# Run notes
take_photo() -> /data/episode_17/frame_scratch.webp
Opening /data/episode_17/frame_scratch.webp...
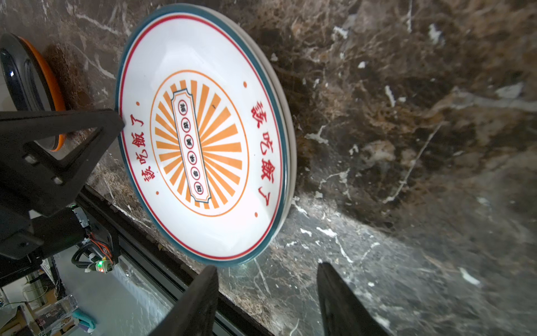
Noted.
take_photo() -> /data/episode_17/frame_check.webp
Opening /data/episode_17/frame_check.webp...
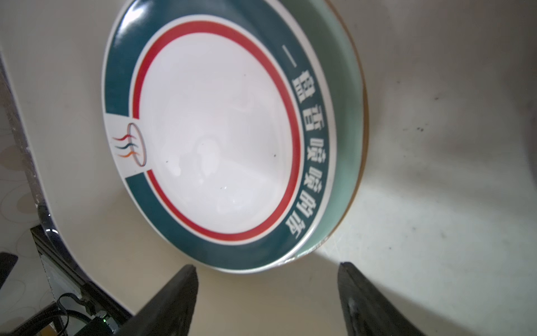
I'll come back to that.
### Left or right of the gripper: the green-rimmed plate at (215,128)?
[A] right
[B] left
[B] left

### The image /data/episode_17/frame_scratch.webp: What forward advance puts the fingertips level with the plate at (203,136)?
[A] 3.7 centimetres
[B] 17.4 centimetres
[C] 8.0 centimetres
[C] 8.0 centimetres

